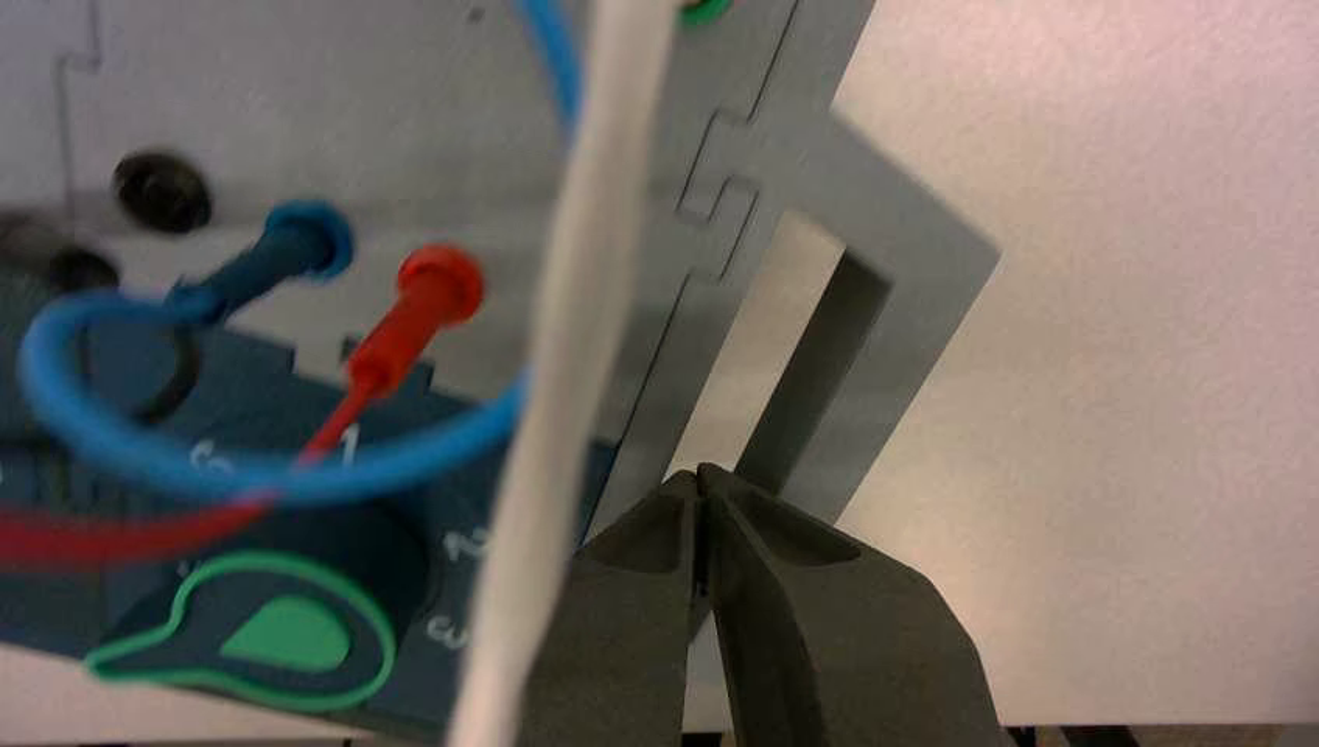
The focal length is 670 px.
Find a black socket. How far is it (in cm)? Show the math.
Position in the image: (162, 190)
Edge pixels: (114, 192), (210, 192)
Size in the image = 210 - 114 = 96 px
Real size ~ 1.7 cm
Distance = focal length * real size / size in the image = 670 * 1.7 / 96 = 11.9 cm
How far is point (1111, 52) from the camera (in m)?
0.179
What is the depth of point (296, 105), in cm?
11.1
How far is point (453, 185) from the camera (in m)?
0.116
